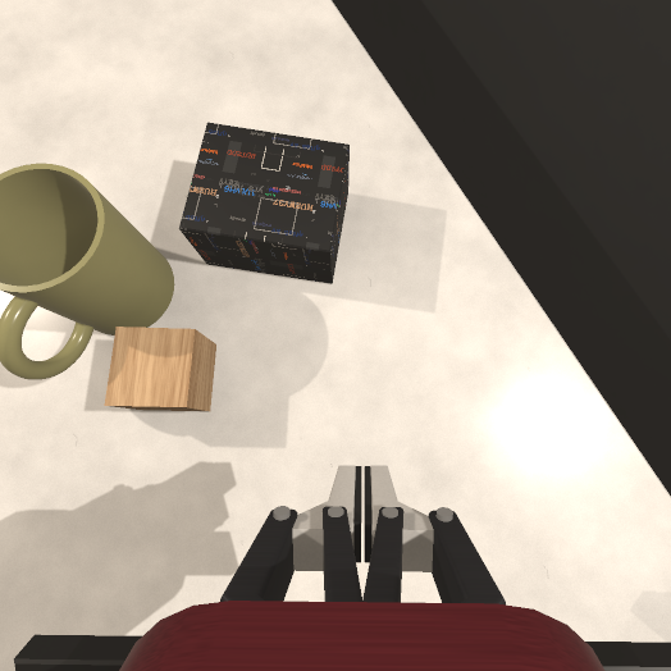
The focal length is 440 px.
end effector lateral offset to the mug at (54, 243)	Left: 18.2 cm.
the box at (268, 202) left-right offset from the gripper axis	Left: 5.4 cm.
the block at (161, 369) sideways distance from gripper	Left: 10.9 cm.
